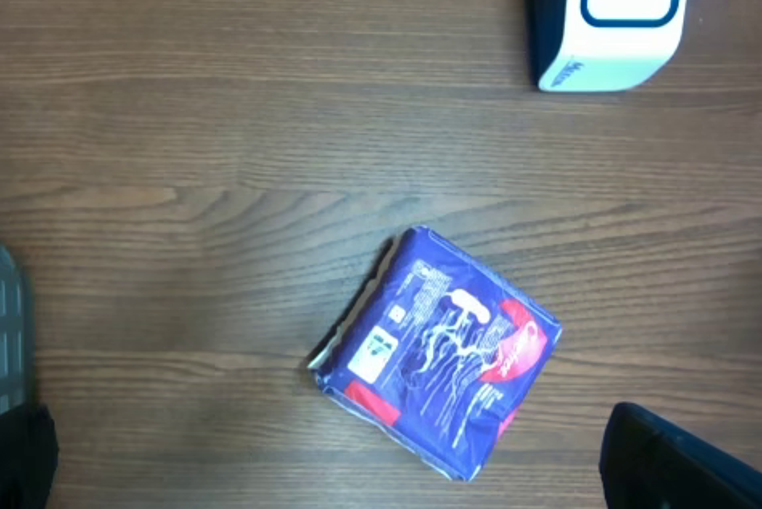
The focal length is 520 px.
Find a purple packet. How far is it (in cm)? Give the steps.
Position in the image: (430, 363)
Endpoints: (385, 431), (491, 272)
Apparent span = sqrt((491 - 385)**2 + (431 - 272)**2) = 191 px
Real span ~ 12.5 cm
Distance from the camera = focal length * real span / apparent span = 520 * 12.5 / 191 = 34.0 cm
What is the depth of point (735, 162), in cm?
43.3
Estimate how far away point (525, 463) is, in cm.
39.5
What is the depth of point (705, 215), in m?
0.426
